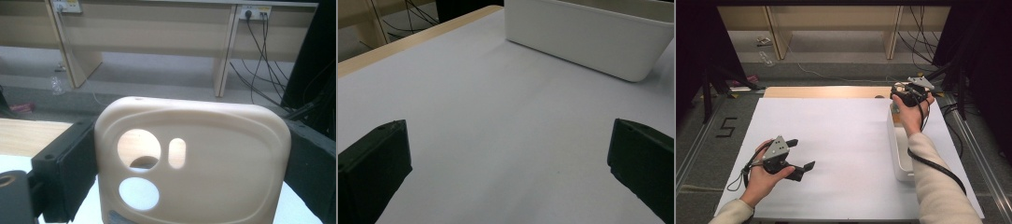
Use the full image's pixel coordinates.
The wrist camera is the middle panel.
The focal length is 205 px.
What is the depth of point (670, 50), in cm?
41.2
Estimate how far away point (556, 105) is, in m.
0.287
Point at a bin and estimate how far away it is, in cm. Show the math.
Position in the image: (594, 40)
Opposite edges: (508, 40), (671, 40)
Span in pixels = 671 - 508 = 163 px
Real span ≈ 25.7 cm
Distance from the camera = focal length · real span / span in pixels = 205 · 25.7 / 163 = 32.3 cm
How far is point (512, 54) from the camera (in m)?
0.394
